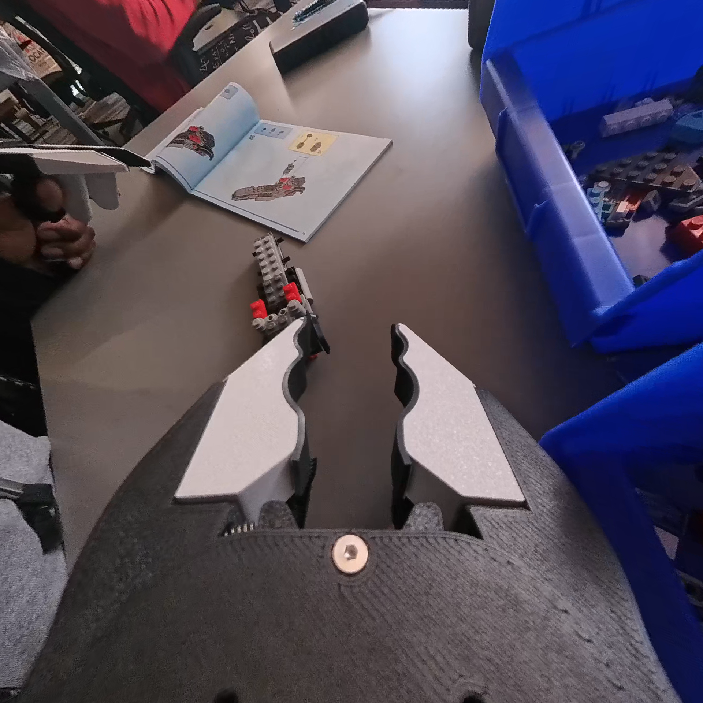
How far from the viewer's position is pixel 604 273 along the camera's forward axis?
0.107 m

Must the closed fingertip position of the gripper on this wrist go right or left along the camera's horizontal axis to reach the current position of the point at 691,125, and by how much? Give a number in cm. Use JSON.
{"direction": "right", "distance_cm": 19.3}

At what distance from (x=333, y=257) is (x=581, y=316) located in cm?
16.3

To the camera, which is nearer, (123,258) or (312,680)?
(312,680)

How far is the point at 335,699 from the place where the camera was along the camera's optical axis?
37 mm

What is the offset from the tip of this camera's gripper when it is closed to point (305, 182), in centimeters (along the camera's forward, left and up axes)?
(12.3, 4.1, 14.3)

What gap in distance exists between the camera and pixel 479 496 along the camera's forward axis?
6.4cm

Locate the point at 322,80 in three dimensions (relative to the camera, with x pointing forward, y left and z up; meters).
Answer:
(0.354, 0.035, 0.325)

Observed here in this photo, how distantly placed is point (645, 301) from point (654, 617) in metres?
0.082

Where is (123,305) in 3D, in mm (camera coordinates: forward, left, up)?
(284, 219, 45)

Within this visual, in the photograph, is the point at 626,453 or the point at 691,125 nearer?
the point at 626,453

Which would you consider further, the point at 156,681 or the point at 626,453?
the point at 626,453

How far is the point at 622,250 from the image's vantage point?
158 millimetres

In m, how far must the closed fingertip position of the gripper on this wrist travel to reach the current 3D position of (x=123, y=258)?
0.312

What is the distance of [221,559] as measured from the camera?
1.94 inches

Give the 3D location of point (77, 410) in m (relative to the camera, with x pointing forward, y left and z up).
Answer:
(0.242, 0.225, -0.048)

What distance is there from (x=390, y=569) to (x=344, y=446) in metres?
0.115

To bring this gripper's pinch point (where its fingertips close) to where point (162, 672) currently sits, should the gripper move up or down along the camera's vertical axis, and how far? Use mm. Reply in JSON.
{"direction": "down", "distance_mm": 57}

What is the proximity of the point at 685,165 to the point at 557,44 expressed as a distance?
106 millimetres

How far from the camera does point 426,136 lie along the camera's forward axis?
252 mm

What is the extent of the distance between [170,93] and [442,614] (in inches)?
57.07

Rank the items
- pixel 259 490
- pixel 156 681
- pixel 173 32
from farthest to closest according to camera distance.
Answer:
pixel 173 32, pixel 259 490, pixel 156 681

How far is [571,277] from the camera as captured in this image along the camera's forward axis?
116 mm

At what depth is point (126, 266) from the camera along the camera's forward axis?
312mm

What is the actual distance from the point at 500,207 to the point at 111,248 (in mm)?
403

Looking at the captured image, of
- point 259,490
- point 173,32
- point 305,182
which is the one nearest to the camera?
point 259,490

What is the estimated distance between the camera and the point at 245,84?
42.1 centimetres
